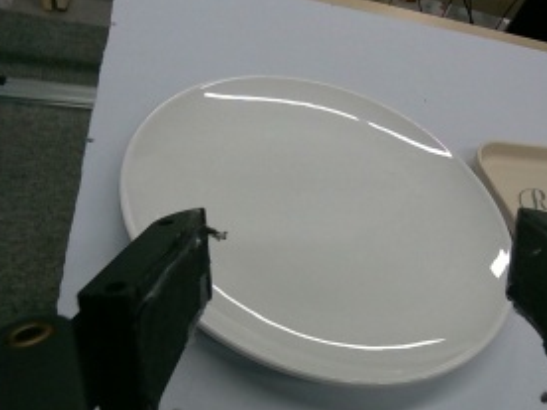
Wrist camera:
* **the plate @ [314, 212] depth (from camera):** 8.9 in
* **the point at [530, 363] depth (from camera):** 7.5 in
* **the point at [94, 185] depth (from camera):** 8.0 in
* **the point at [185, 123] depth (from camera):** 9.8 in
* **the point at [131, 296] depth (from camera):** 2.5 in
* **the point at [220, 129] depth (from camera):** 9.9 in
